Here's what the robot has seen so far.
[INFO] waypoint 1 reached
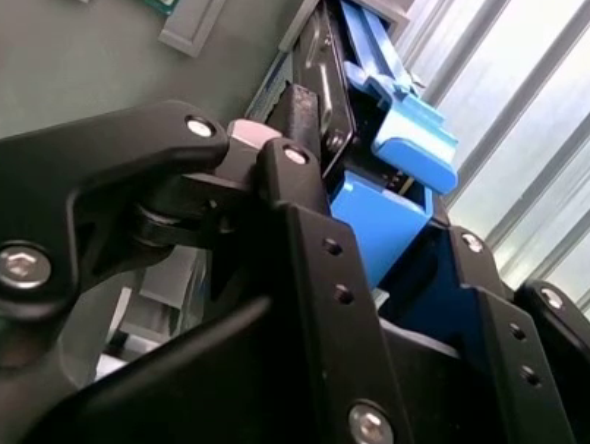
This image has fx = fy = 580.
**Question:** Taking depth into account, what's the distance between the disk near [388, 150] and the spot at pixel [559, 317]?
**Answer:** Looks like 47 mm.

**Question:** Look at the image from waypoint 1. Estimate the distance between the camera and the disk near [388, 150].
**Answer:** It's 123 mm away.

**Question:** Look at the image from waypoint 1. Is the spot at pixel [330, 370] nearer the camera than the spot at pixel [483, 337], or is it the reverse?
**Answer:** It looks like the spot at pixel [330, 370] is nearer.

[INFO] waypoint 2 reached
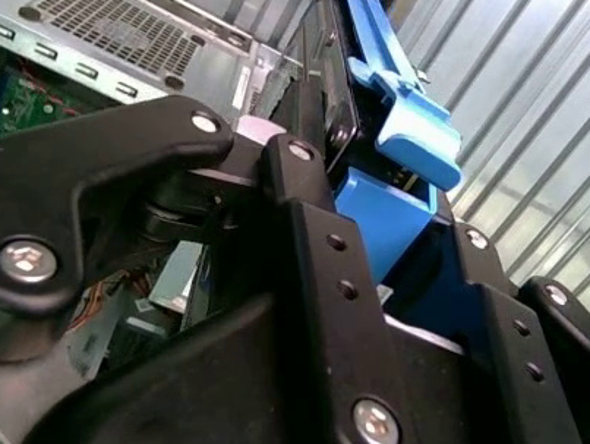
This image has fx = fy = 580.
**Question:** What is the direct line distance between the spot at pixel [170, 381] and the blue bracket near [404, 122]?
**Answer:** About 89 mm, straight-line.

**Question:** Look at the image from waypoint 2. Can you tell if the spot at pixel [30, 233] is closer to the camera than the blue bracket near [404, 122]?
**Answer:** Yes.

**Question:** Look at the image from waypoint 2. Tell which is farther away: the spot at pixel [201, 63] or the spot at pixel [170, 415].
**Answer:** The more distant is the spot at pixel [201, 63].

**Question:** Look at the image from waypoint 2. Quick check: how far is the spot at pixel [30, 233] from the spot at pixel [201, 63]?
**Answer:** Around 308 mm, point to point.

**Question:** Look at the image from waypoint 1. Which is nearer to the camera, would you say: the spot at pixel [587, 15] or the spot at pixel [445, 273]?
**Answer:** That's the spot at pixel [445, 273].

